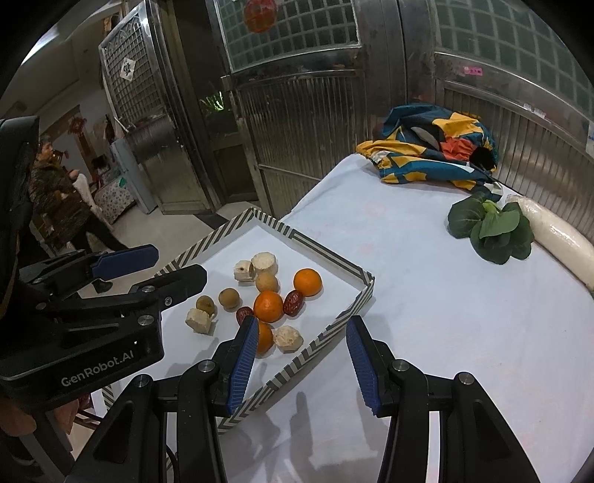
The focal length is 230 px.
Between the tray at column 327, row 256 and the spot at pixel column 273, row 214, the one that lies farther from the camera is the spot at pixel column 273, row 214.
Between the spot at pixel column 303, row 159 and the spot at pixel column 182, row 188, the one that lies farther from the camera is the spot at pixel column 182, row 188.
Between the spot at pixel column 281, row 316 and the spot at pixel column 214, row 143, the one that lies farther from the camera is the spot at pixel column 214, row 143.
Between the spot at pixel column 214, row 135 and the spot at pixel column 353, row 449, the one that lies farther from the camera is the spot at pixel column 214, row 135.
